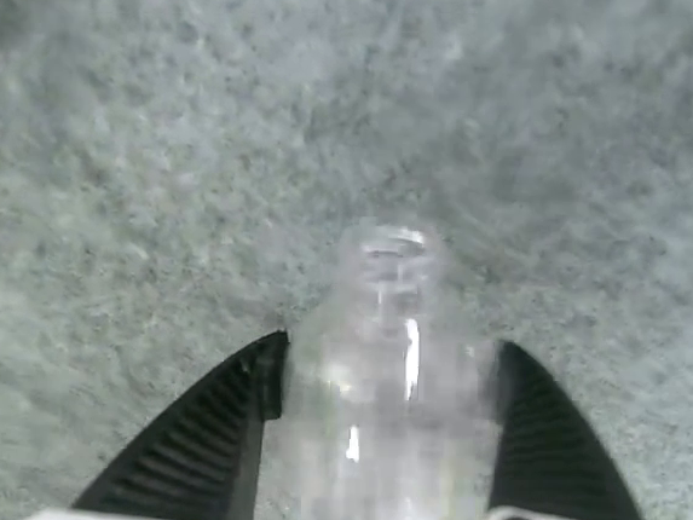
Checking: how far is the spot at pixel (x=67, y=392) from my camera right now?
0.160 m
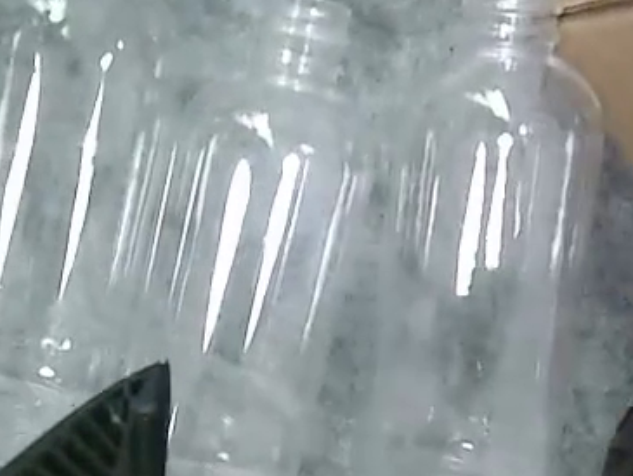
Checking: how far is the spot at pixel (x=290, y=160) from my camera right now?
0.183 m
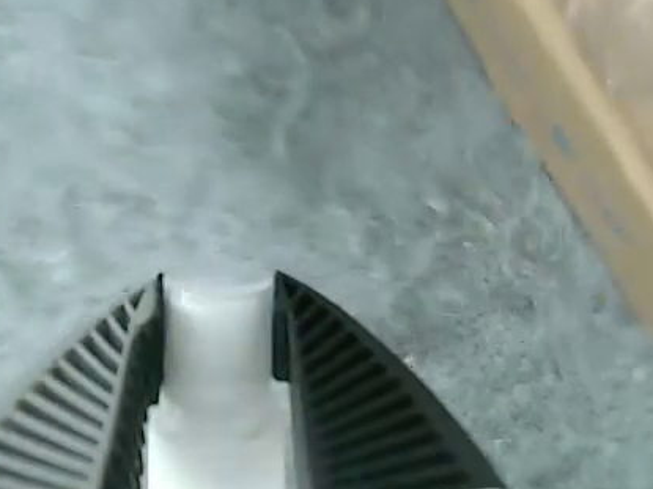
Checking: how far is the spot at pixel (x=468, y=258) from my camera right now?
0.205 m
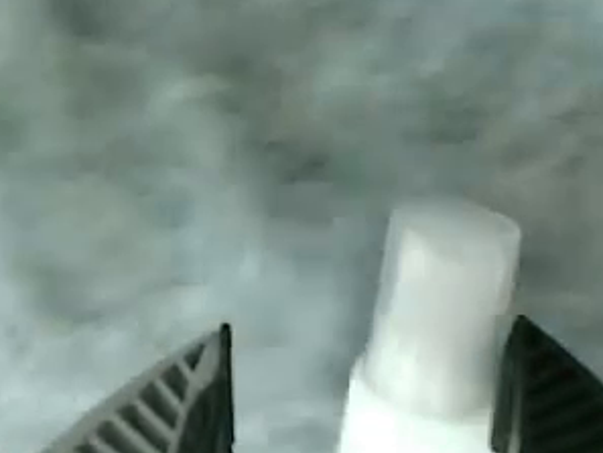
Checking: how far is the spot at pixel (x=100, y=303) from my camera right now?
0.141 m
